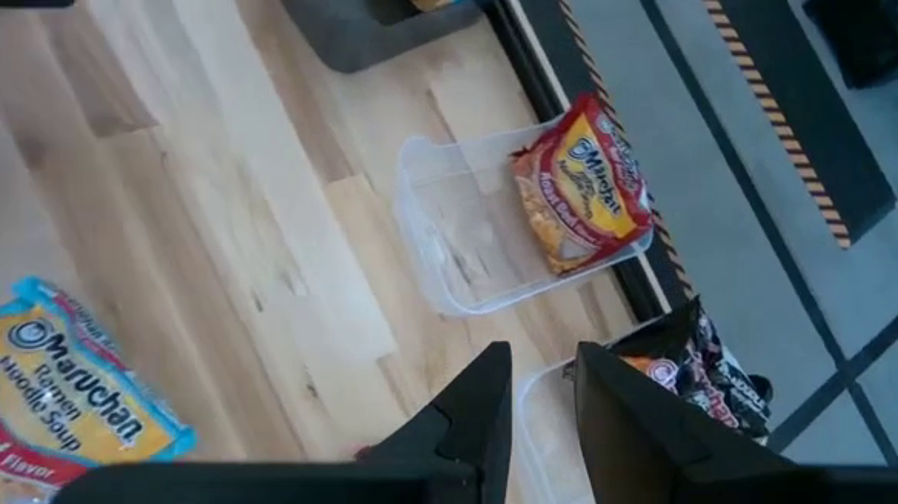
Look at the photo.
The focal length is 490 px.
1. Q: how far are the fingertips from the packet seen at [575, 171]?
Options: 16.5 centimeters | 33.2 centimeters
33.2 centimeters
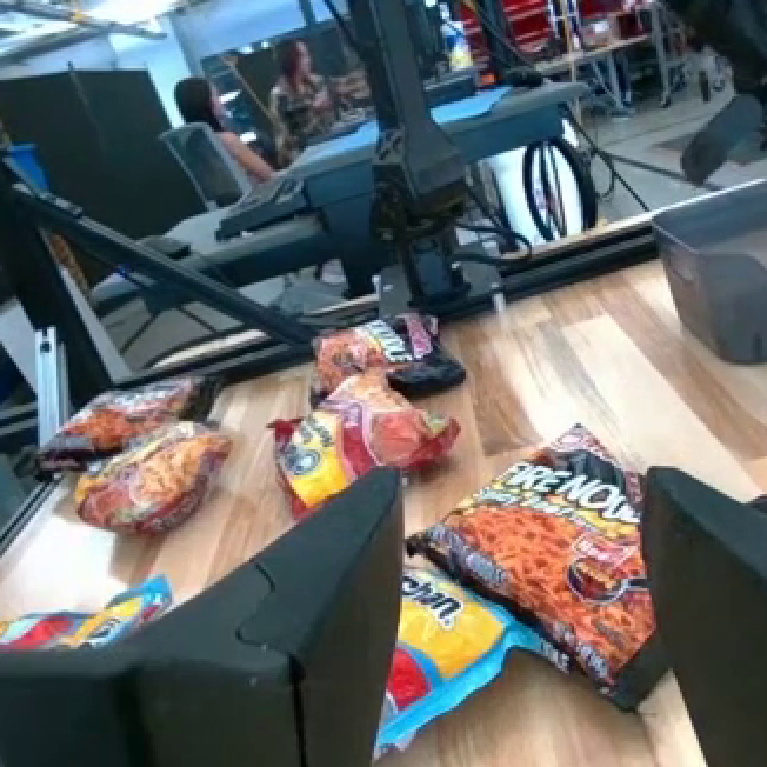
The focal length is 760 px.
2. Q: how far are the fingertips from the packet seen at [535, 542]?
Options: 7.1 centimeters | 12.4 centimeters | 21.9 centimeters
21.9 centimeters
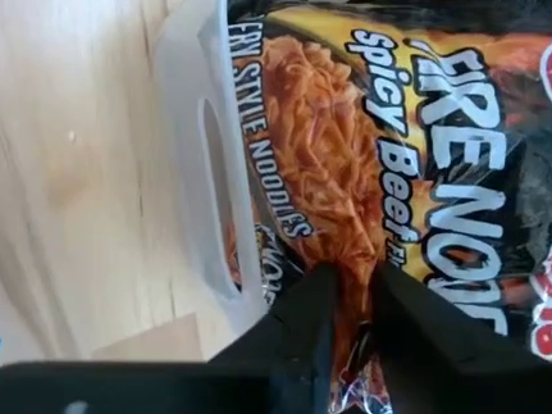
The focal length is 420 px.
3. Q: how far are the fingertips from the packet seen at [430, 110]?
Options: 4.6 centimeters | 6.9 centimeters
4.6 centimeters
